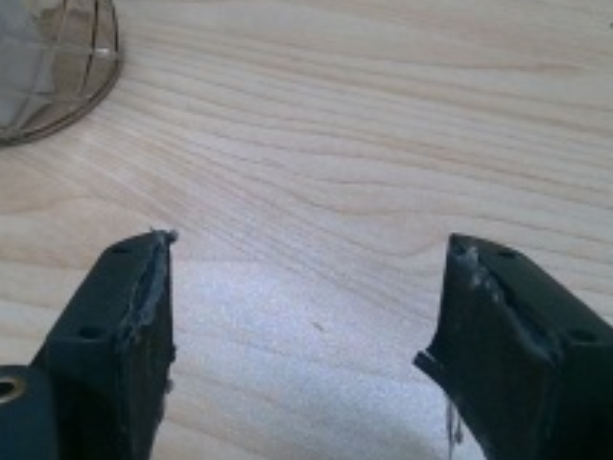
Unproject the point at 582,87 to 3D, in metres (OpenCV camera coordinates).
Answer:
(0.077, -0.040, 0.184)

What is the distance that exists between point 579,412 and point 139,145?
144 mm

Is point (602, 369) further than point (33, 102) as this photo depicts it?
No

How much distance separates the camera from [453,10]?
20.9cm

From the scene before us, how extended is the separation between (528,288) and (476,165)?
89mm

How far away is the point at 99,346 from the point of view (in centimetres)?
7.0

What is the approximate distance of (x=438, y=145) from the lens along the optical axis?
17.5 cm

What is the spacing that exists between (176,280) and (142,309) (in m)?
0.073

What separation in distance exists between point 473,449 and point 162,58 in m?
0.152

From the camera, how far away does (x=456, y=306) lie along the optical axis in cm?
10.2

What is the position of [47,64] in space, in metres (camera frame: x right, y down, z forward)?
(-0.074, -0.048, 0.176)

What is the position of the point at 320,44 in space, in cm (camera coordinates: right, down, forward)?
(0.4, -5.9, 20.4)

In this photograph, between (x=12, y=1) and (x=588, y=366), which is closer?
(x=588, y=366)

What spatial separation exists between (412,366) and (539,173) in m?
0.064

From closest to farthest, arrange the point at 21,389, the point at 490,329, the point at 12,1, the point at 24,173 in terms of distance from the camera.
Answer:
the point at 21,389 < the point at 490,329 < the point at 12,1 < the point at 24,173

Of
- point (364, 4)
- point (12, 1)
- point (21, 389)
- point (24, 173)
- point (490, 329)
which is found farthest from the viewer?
point (364, 4)

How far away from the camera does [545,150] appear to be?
0.172m

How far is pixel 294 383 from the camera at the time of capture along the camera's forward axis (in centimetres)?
13.7

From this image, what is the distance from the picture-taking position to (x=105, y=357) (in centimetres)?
7.0

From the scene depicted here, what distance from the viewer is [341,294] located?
0.492 ft

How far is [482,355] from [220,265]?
8.1cm

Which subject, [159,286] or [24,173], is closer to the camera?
[159,286]

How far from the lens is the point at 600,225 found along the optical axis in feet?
0.515
